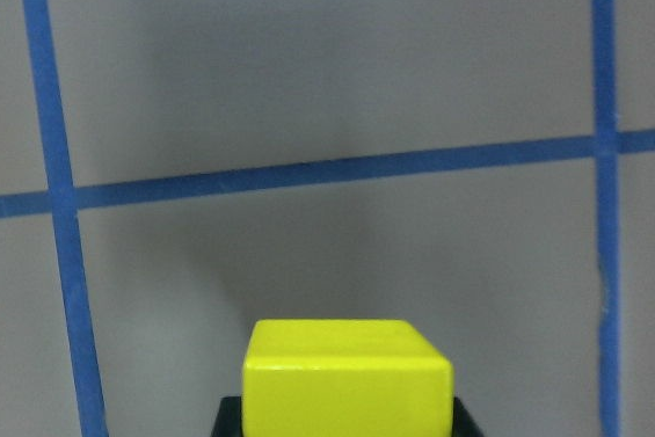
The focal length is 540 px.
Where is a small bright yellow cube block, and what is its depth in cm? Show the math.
Location: (347, 398)
Edge pixels: (244, 425), (450, 425)
Span in the image = 450 - 244 = 206 px
Actual span: about 5.1 cm
Distance from the camera = focal length * actual span / span in the image = 540 * 5.1 / 206 = 13.4 cm
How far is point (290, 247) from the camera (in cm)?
24.5
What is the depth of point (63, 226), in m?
0.240
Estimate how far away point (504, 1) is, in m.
0.234
